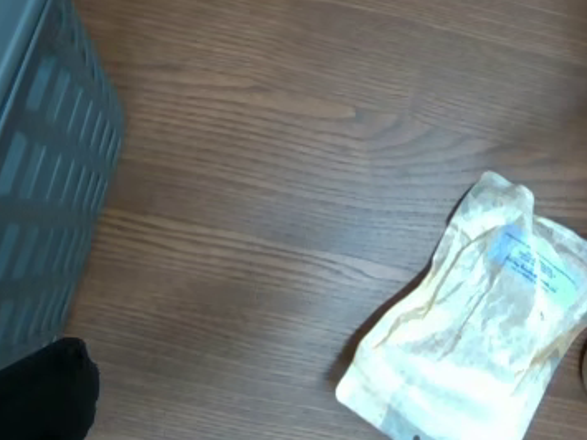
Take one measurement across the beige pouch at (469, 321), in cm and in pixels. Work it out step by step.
Real span ≈ 12.1 cm
Endpoints: (419, 286), (548, 378)
Span in the image = √((548 − 419)² + (378 − 286)²) = 158 px
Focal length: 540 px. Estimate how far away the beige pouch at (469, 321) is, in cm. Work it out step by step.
Distance = focal length × real span ÷ span in the image = 540 × 12.1 ÷ 158 = 41.4 cm
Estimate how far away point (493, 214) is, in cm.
44.3
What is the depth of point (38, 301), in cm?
30.6
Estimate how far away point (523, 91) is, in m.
0.480
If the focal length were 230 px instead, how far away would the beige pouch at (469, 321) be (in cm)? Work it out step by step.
Distance = focal length × real span ÷ span in the image = 230 × 12.1 ÷ 158 = 17.6 cm
